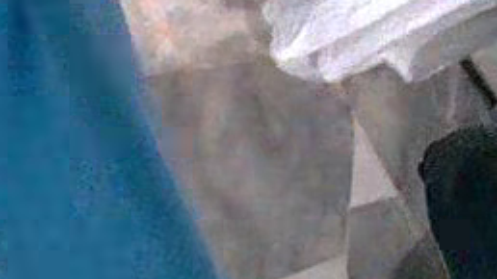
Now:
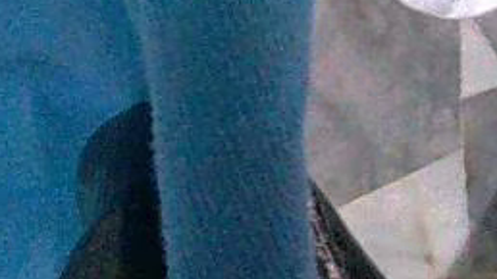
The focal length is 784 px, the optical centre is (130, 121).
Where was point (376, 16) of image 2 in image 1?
[277, 125]
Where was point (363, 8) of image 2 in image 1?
[265, 116]
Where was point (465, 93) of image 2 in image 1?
[353, 203]
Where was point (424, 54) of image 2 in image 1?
[319, 163]
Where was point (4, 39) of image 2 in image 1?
moved
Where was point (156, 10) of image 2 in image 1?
moved
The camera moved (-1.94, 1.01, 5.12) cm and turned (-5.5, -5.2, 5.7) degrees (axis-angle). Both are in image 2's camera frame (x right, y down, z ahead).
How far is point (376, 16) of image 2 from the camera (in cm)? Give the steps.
In image 1: (277, 125)
Lens distortion: small
With the camera's turn undone = (277, 125) rotated by (5.5, 5.2, -5.7) degrees = (349, 30)
Disparity in x = 349 - 376 = -27 px
Pixels from centre = 349 - 130 = 219 px
Depth = (focal length * move right - pixels from centre * move ahead) / disparity = (784 * (-1.94) - 219 * 5.12) / (-27) = (-1520.96 - 1121.28) / (-27) = -2642.24 / (-27) = 97.9 cm
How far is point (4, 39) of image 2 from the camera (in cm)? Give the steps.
In image 1: it moved, so can't triangulate
Depth ~ 10.8 cm
